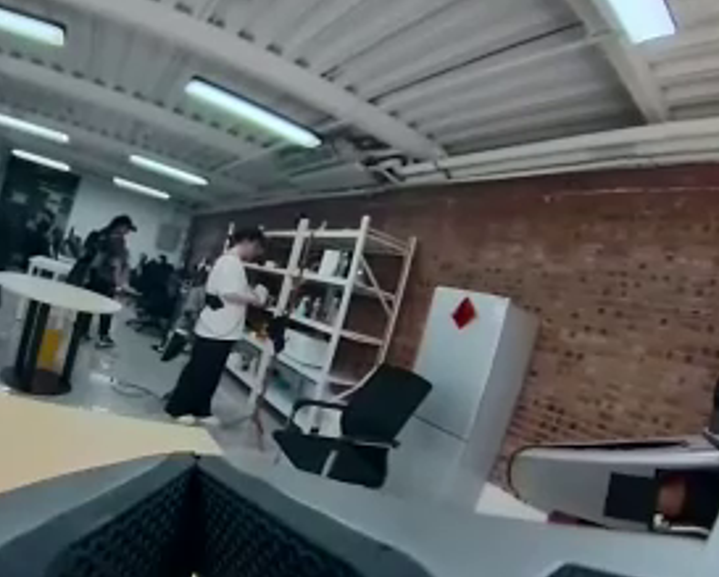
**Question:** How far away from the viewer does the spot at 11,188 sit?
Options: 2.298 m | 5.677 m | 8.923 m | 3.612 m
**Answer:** 3.612 m

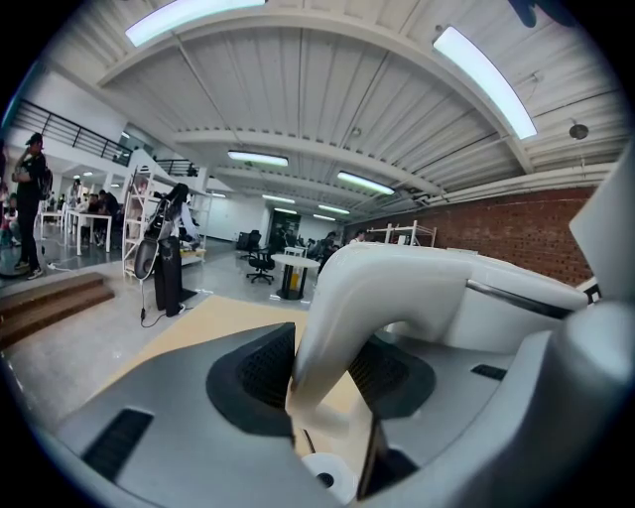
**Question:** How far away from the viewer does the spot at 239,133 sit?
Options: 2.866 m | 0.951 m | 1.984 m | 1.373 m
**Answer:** 1.984 m

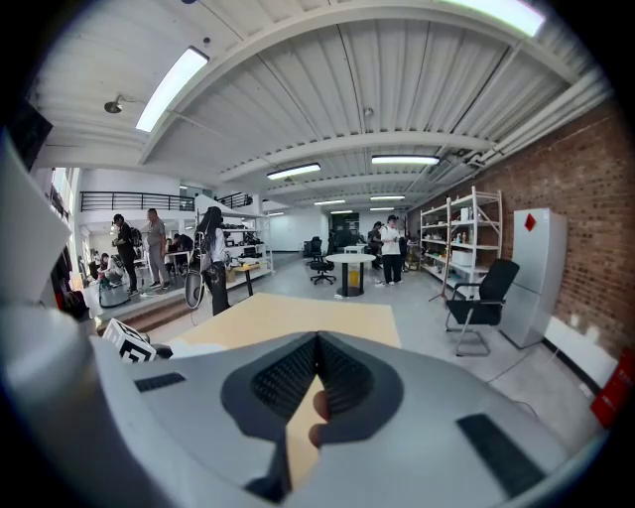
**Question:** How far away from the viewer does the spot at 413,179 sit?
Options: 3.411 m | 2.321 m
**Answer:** 3.411 m

